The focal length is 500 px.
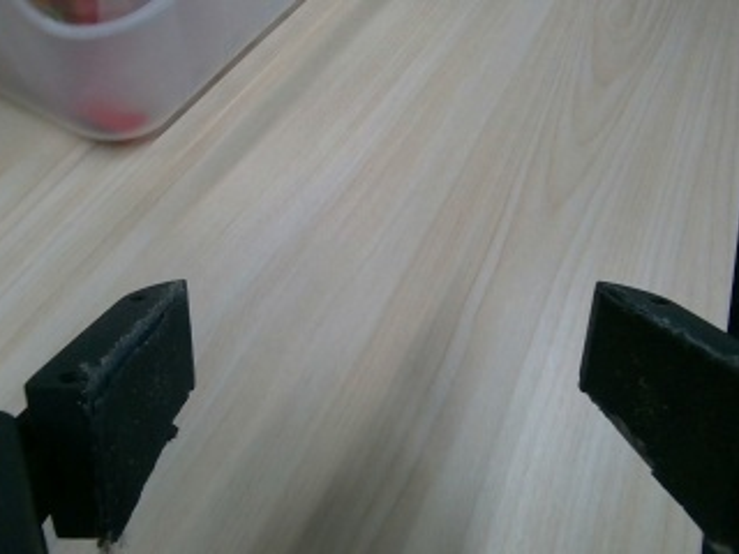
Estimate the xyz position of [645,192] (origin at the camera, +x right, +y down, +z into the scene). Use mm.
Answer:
(109, -34, 204)

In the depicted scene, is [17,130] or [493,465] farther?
[17,130]

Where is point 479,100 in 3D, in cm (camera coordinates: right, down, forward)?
(4.6, -7.5, 21.4)

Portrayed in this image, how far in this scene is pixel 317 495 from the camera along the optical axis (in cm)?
13.1

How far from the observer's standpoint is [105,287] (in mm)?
147

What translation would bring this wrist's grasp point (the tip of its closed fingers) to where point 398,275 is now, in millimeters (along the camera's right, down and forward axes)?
(6, -8, 53)

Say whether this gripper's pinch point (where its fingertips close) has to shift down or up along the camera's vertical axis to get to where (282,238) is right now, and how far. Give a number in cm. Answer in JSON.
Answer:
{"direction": "up", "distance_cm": 2.0}

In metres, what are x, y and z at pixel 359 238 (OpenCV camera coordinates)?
(-0.004, -0.013, 0.171)

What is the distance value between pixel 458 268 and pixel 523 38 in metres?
0.137

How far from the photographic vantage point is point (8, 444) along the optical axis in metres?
0.054

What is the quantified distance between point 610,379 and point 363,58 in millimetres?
174

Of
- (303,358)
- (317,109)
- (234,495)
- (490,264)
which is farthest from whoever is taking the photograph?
(317,109)

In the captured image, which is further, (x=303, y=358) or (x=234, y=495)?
(x=303, y=358)

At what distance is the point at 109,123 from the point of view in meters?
0.156

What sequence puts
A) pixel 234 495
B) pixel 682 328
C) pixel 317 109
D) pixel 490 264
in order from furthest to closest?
pixel 317 109, pixel 490 264, pixel 234 495, pixel 682 328

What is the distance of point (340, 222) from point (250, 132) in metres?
0.050

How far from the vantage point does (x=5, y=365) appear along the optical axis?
13.1 cm

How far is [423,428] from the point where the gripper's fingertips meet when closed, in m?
0.048

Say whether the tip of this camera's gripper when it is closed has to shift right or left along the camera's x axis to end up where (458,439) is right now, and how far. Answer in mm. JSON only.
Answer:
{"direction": "right", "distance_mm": 21}

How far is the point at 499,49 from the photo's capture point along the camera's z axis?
0.233 metres

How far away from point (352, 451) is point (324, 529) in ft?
0.068

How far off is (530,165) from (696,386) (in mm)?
143

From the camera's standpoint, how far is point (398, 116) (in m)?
0.201

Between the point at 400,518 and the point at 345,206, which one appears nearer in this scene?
the point at 400,518

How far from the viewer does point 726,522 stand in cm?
6.8

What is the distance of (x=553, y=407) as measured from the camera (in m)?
0.154

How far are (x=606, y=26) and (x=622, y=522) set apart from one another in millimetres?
231
